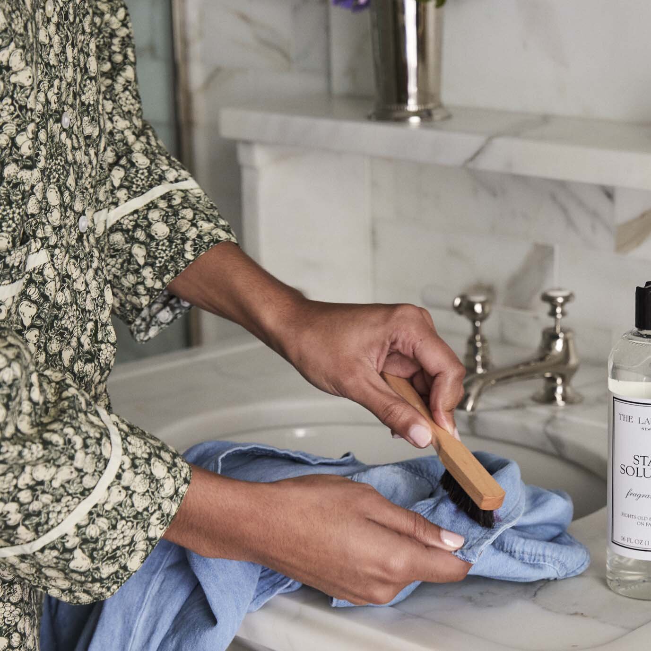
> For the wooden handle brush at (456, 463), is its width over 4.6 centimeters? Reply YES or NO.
NO
